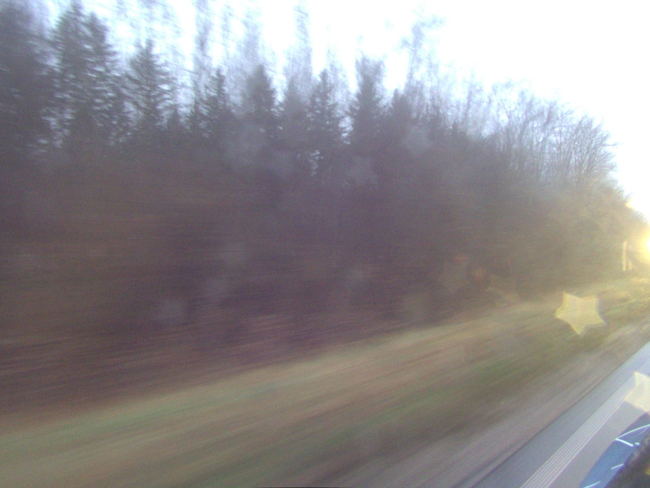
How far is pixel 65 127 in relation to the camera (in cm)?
649

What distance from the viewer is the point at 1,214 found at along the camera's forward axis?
5.56m

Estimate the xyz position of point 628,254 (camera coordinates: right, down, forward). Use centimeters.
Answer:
(1741, 58, 2413)

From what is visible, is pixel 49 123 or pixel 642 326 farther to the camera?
pixel 642 326

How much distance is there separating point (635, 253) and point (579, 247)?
38.9 ft

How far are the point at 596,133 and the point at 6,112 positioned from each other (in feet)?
208

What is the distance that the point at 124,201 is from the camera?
21.7ft

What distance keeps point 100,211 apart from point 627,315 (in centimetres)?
1002

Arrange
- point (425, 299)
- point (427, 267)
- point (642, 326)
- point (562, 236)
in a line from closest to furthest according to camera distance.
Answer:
1. point (642, 326)
2. point (427, 267)
3. point (425, 299)
4. point (562, 236)

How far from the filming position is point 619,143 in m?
55.8

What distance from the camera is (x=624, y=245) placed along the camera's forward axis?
26.8 metres

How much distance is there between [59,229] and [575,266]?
73.2 feet

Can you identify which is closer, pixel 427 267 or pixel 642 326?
pixel 642 326

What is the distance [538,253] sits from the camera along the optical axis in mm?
16628

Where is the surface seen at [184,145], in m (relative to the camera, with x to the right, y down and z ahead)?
(-2.77, -1.87, 7.78)

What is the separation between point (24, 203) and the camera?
5.55 meters

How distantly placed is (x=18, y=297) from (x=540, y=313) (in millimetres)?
9238

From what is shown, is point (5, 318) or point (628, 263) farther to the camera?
point (628, 263)

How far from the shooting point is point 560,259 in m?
18.5

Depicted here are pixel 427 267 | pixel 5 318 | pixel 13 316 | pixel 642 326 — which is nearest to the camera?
pixel 13 316

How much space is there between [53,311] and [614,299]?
12269mm

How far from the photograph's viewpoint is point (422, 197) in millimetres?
10468

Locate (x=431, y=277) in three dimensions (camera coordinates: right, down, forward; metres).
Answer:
(3.25, 0.97, 12.56)
